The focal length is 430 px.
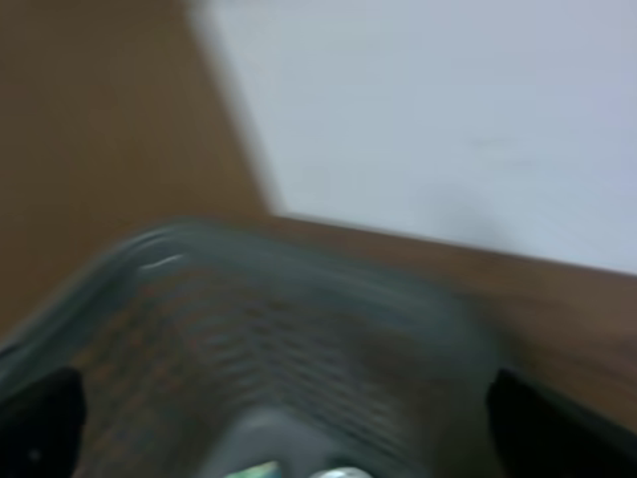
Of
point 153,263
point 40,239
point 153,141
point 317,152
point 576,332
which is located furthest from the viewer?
point 317,152

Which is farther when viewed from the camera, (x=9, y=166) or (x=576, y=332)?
(x=576, y=332)

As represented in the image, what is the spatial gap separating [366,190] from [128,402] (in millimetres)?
429

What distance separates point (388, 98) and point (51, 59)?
1.249 feet

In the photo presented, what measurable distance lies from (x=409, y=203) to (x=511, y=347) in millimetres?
228

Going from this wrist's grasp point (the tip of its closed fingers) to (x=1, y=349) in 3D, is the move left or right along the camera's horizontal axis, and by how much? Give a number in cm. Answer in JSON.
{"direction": "left", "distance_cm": 21.0}

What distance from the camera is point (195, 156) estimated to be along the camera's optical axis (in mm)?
605

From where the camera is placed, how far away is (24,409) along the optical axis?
0.243ft

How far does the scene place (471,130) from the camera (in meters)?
0.505

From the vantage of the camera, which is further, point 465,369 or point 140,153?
point 140,153

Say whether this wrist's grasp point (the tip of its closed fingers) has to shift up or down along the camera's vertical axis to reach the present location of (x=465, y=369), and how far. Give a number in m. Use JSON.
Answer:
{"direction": "down", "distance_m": 0.036}

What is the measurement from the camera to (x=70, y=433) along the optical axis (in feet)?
0.292

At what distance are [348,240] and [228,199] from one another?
20.0 cm

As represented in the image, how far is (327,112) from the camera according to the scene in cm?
59.0

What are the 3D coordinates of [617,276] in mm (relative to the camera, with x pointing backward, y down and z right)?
(-536, 45, 353)

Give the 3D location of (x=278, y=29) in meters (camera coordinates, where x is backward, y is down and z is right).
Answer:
(-0.544, -0.266, -0.052)

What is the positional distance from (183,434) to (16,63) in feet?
1.333

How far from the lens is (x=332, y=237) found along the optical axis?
0.706m

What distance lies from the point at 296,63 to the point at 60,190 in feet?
1.081

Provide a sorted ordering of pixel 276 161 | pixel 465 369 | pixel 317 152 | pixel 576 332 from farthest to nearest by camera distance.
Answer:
pixel 276 161 > pixel 317 152 > pixel 576 332 > pixel 465 369

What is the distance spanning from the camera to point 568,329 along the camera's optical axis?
19.81 inches

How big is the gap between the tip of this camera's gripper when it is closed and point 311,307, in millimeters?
201

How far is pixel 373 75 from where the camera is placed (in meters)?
0.521

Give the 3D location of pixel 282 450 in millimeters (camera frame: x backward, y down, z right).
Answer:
(-434, 215, -38)

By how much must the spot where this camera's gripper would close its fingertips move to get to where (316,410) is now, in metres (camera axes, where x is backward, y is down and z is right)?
(-0.320, 0.131, 0.006)

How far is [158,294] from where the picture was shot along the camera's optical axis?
1.181 feet

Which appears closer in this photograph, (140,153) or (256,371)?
(256,371)
